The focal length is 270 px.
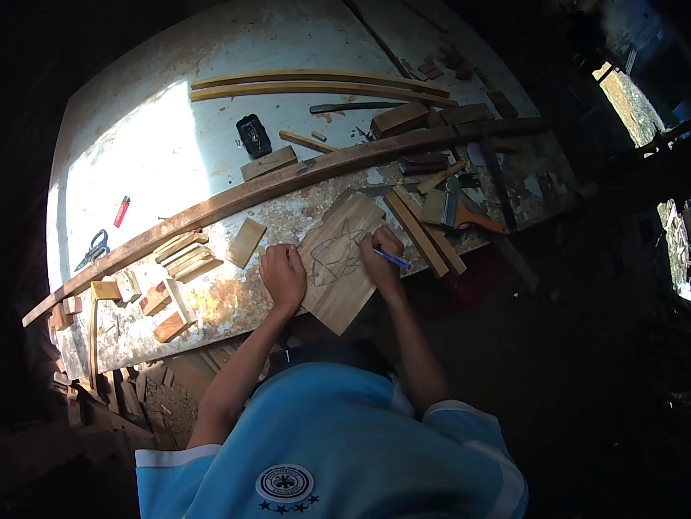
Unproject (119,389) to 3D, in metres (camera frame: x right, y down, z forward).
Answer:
(-1.492, 0.850, 1.113)

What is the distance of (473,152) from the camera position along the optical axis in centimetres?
56.7

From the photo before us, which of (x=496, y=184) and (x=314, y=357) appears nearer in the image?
(x=496, y=184)

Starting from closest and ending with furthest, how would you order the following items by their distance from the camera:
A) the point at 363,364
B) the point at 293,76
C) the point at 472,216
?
the point at 472,216 → the point at 293,76 → the point at 363,364

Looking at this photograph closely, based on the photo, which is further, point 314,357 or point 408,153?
point 314,357

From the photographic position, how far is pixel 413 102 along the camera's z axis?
1.670 ft

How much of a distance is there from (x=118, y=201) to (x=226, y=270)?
431 mm

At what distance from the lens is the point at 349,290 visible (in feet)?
1.585

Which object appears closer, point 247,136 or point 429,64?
point 247,136

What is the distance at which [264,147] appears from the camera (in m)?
0.531

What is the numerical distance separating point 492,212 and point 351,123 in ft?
1.271

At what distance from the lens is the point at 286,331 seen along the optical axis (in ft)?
4.142

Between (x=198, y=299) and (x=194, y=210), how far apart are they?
0.608ft

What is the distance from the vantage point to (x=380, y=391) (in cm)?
37.3

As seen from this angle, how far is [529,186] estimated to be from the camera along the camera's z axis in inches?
22.81

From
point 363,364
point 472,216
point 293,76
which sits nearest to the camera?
point 472,216

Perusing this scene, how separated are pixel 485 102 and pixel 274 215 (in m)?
0.679

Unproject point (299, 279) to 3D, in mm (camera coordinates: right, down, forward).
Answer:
(-79, 34, 453)

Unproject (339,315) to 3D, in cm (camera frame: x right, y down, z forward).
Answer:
(-1.1, 10.2, 47.9)

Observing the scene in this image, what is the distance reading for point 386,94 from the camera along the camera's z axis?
57.9 centimetres

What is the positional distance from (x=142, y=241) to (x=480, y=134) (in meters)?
0.804

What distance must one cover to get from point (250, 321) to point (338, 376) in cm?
21.8

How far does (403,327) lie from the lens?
412 mm
